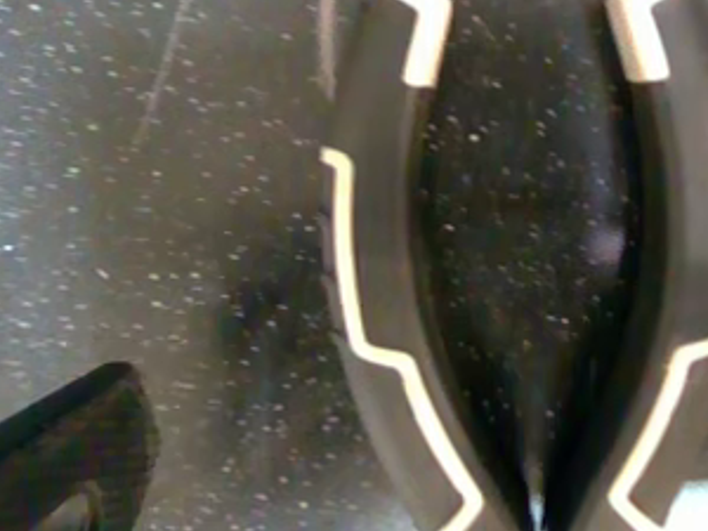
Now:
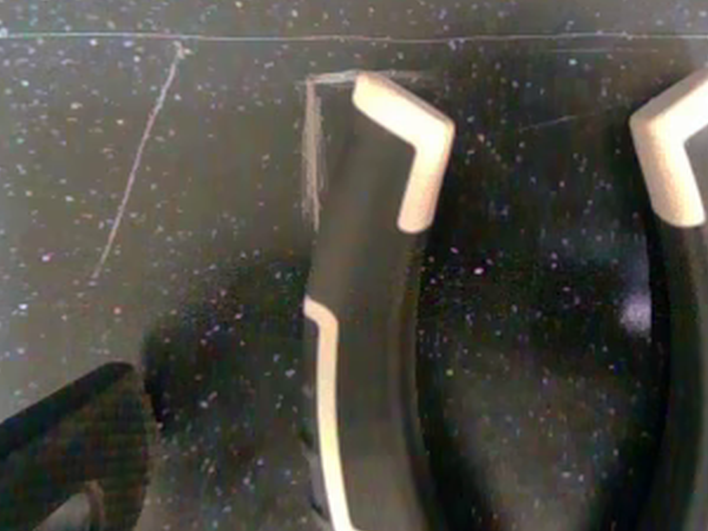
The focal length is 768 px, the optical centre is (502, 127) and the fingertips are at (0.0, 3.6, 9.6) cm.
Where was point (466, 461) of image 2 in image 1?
[464, 305]
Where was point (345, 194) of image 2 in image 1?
[358, 55]
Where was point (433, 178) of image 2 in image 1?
[434, 41]
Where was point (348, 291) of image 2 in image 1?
[361, 137]
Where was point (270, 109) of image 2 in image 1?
out of view
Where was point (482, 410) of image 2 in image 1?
[479, 261]
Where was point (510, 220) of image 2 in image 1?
[502, 92]
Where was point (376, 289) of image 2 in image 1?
[386, 135]
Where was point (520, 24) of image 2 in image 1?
out of view
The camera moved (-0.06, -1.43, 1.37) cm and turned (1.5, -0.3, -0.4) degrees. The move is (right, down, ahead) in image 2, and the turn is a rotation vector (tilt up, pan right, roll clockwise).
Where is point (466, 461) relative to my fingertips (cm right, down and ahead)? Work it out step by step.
Same point in image 1: (464, 305)
Lens distortion: small
Corrected for the turn = (464, 305) rotated by (-1.5, 0.3, 0.4) degrees = (466, 326)
Shift in y = 326 − 461 = -135 px
Pixels from centre = 326 − 127 = 199 px
Depth = (focal length × move down − pixels from centre × move ahead) ÷ shift = (768 × (-1.43) − 199 × 1.37) ÷ (-135) = (-1098.24 − 272.63) ÷ (-135) = -1370.87 ÷ (-135) = 10.2 cm
Right of the camera = (x − centre x) × depth ÷ focal length = (466 − 502) × 10.2 ÷ 768 = -0.5 cm
Down from the camera = (y − centre y) × depth ÷ focal length = (461 − 127) × 10.2 ÷ 768 = 4.4 cm
From the fingertips = (right, down, depth) − fingertips = (-0.5, 4.4, 10.2) − (0.0, 3.6, 9.6) = (-0.5, 0.8, 0.6) cm
If I closed now, would that point be between the fingertips? yes
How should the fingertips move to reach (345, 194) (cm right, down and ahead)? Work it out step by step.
Same point in image 1: (358, 55)
Lens distortion: small
Corrected for the turn = (358, 55) rotated by (-1.5, 0.3, 0.4) degrees = (363, 74)
Shift in y = 74 − 194 = -120 px
Pixels from centre = 74 − 127 = -53 px
Depth = (focal length × move down − pixels from centre × move ahead) ÷ shift = (768 × (-1.43) − (-53) × 1.37) ÷ (-120) = (-1098.24 − (-72.61)) ÷ (-120) = -1025.63 ÷ (-120) = 8.5 cm
Right of the camera = (x − centre x) × depth ÷ focal length = (345 − 502) × 8.5 ÷ 768 = -1.7 cm
Down from the camera = (y − centre y) × depth ÷ focal length = (194 − 127) × 8.5 ÷ 768 = 0.7 cm
From the fingertips = (right, down, depth) − fingertips = (-1.7, 0.7, 8.5) − (0.0, 3.6, 9.6) = (-1.7, -2.9, -1.1) cm
If I closed now, would that point be between the fingertips? no
